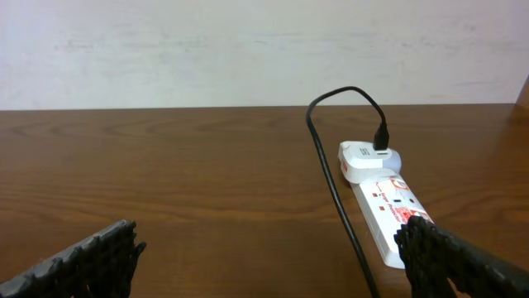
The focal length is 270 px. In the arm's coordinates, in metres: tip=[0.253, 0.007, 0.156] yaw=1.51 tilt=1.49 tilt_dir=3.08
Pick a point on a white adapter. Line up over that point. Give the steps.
White adapter: pixel (388, 202)
Going straight down, the gripper lands: below the image
Error right in the image ≈ 0.139 m
Error up in the image ≈ 0.172 m
Image right, in the arm's axes = (cos(yaw), sin(yaw)) = (cos(1.51), sin(1.51)) = (0.061, 0.998)
Image up, in the arm's axes = (-sin(yaw), cos(yaw)) = (-0.998, 0.061)
Move = error right × image right + error up × image up = 0.139 × (0.061, 0.998) + 0.172 × (-0.998, 0.061) = (-0.163, 0.149) m
Goal = tip + move = (0.253, 0.007) + (-0.163, 0.149) = (0.090, 0.156) m
Distance to move = √((-0.163)² + 0.149²) = 0.221 m
Lined up before moving (within 0.02 m)? 0.221 ≥ 0.02, so no
